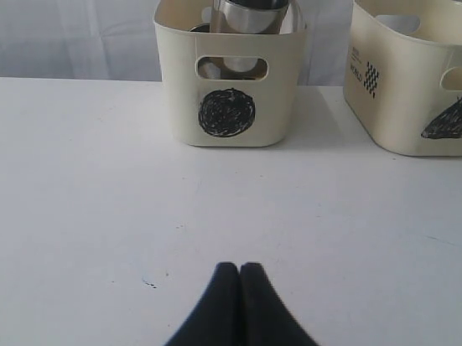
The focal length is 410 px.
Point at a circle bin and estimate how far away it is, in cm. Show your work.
Position in the image: (227, 92)
Edge pixels: (162, 73), (298, 73)
Size in the image = 298 - 162 = 136 px
True size ≈ 15.4 cm
Distance from the camera = focal length · true size / size in the image = 410 · 15.4 / 136 = 46.4 cm
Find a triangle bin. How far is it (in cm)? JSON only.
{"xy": [420, 75], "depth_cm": 44.5}
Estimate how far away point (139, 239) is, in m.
0.37
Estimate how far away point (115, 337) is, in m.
0.29
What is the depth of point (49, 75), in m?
0.77
